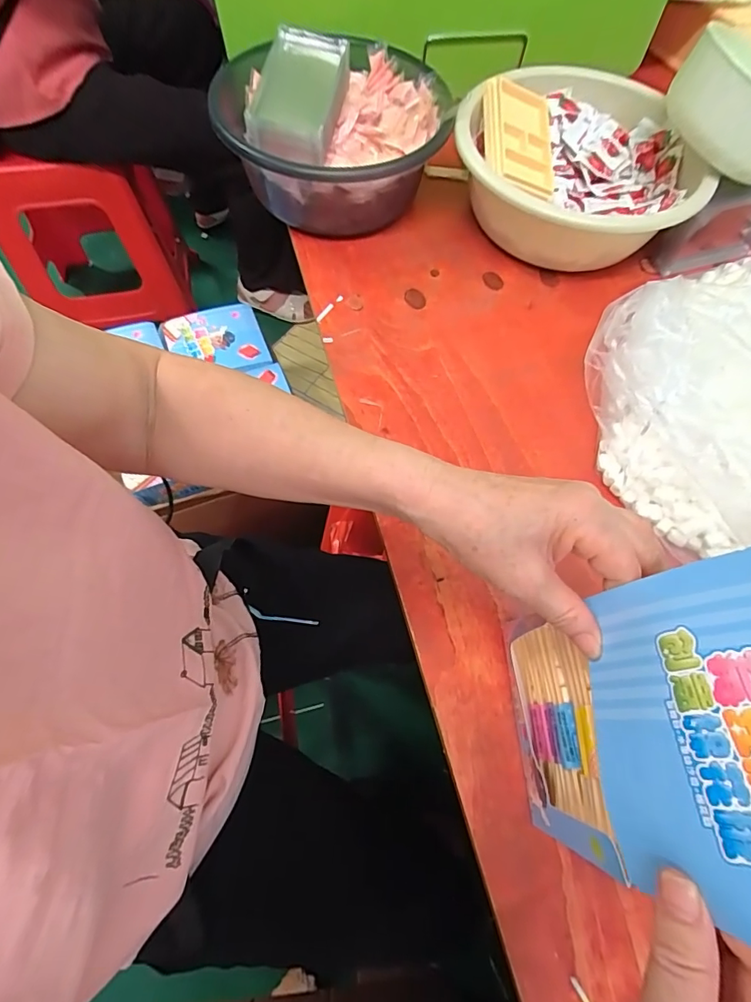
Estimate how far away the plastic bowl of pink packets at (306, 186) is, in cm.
55.6
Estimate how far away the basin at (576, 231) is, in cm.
55.3
